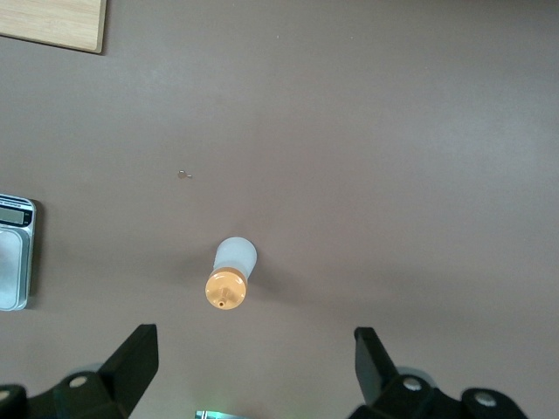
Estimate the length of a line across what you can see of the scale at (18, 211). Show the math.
Real span ≈ 19.5 cm
Edge pixels: (17, 197), (17, 309)
Apparent span = 309 − 197 = 112 px
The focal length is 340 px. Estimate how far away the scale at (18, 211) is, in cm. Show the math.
Depth = focal length × real span / apparent span = 340 × 19.5 / 112 = 59.2 cm
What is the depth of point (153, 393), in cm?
64.3
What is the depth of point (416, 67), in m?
0.551
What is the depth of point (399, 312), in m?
0.616
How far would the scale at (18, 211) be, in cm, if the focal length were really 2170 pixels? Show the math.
Depth = focal length × real span / apparent span = 2170 × 19.5 / 112 = 377.8 cm
